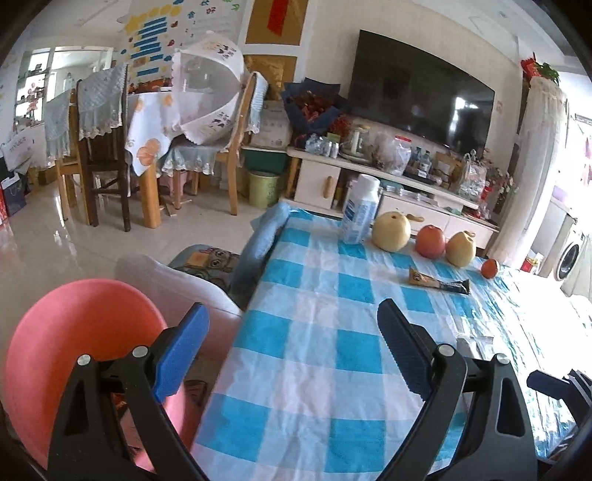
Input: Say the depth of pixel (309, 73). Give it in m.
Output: The camera is 1.267 meters from pixel (309, 73).
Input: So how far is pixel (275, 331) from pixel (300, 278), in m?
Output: They're about 0.104 meters apart.
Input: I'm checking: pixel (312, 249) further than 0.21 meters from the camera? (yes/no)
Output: Yes.
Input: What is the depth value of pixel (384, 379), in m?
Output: The depth is 0.195 meters.
